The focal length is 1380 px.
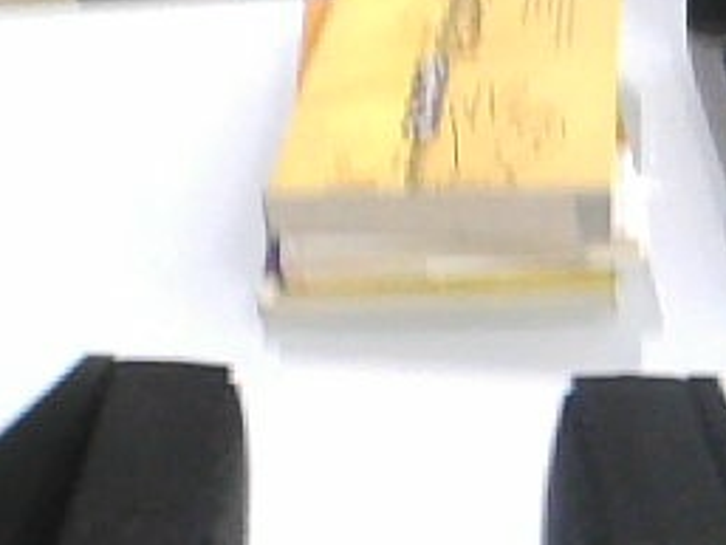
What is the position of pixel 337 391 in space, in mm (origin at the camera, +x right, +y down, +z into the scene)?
(-10, 48, 572)

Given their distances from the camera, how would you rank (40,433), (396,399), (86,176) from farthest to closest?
(86,176)
(396,399)
(40,433)

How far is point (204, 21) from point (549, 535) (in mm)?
735

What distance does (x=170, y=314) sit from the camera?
0.62 meters

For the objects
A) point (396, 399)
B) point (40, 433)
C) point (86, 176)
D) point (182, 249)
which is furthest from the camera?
point (86, 176)

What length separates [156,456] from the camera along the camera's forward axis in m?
0.10

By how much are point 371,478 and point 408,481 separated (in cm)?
1.4

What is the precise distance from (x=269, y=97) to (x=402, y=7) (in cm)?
10.1

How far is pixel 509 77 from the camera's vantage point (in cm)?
62.0

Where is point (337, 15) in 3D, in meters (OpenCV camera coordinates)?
(-0.013, -0.129, 0.685)

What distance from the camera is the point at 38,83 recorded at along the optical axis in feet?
2.55

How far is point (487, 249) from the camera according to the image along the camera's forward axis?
58.2 centimetres

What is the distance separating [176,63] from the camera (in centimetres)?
78.1

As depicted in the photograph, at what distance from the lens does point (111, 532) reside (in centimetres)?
9.6

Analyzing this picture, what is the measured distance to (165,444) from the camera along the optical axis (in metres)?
0.11

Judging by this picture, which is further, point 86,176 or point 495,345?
point 86,176

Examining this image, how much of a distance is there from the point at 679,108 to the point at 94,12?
35.9cm

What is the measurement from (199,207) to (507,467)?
0.22m

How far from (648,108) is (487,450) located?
9.71 inches

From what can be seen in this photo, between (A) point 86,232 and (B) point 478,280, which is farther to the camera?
(A) point 86,232

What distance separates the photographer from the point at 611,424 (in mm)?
107

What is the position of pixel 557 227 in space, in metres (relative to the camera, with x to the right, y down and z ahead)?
(0.080, -0.019, 0.567)

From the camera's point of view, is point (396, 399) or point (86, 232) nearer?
point (396, 399)
